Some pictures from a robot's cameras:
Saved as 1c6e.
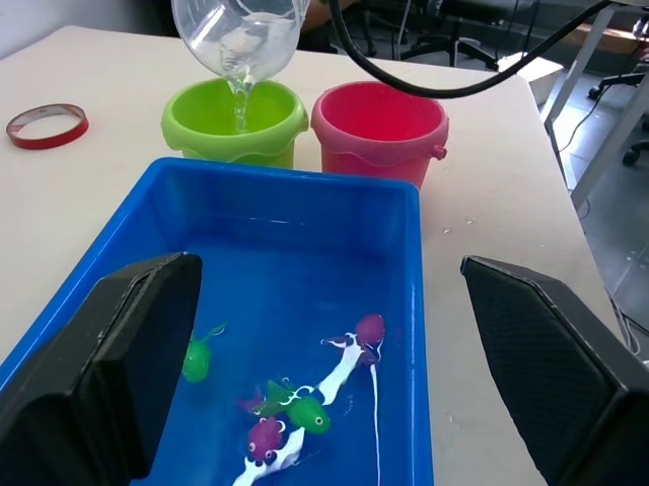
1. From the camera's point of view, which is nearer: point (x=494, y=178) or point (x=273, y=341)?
Point (x=273, y=341) is closer.
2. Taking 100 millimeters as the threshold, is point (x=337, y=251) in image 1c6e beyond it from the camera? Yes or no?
Yes
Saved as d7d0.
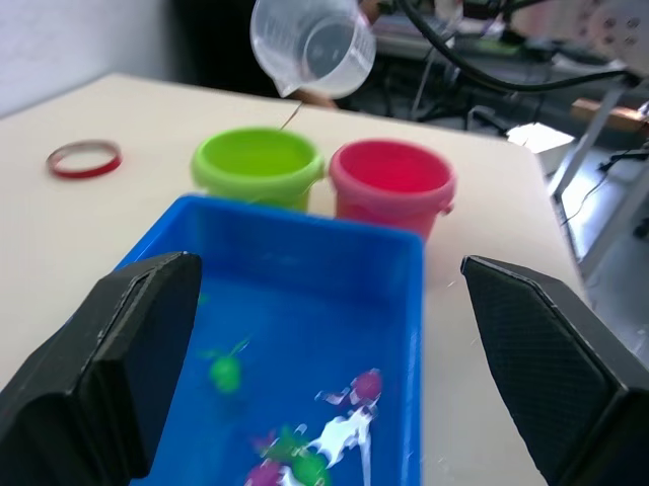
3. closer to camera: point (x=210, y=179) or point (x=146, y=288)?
That's point (x=146, y=288).
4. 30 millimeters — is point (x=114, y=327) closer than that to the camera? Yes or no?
No
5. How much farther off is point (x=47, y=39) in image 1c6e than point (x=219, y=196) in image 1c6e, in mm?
Point (x=47, y=39) in image 1c6e is farther by 382 millimeters.
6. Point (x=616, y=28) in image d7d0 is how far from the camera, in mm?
It's about 259 millimeters away.
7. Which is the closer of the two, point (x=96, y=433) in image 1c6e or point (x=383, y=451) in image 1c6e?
That would be point (x=96, y=433) in image 1c6e.
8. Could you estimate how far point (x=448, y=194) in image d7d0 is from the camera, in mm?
About 338 millimeters from the camera.
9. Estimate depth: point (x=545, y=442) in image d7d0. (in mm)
Roughly 67 millimeters.
